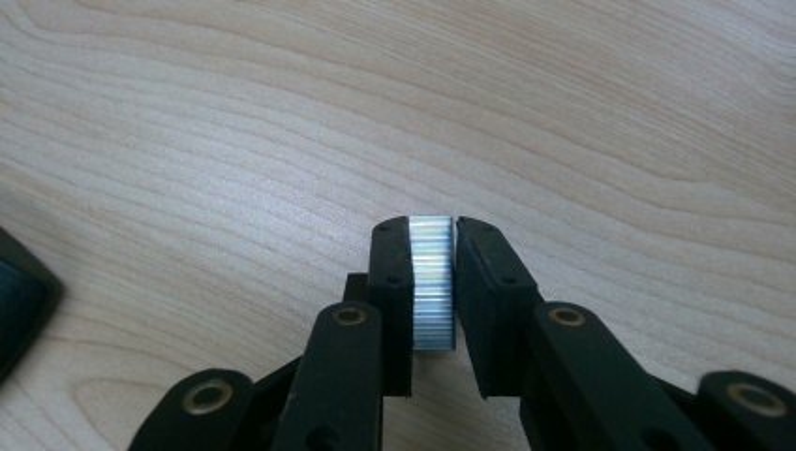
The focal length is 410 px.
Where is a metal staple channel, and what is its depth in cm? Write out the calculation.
Position in the image: (428, 228)
Endpoints: (431, 217), (431, 348)
Size in the image = 348 - 217 = 131 px
True size: about 3.1 cm
Depth = focal length * true size / size in the image = 410 * 3.1 / 131 = 9.7 cm
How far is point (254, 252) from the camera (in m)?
0.12
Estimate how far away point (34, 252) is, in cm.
12.3
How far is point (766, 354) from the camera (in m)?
0.11
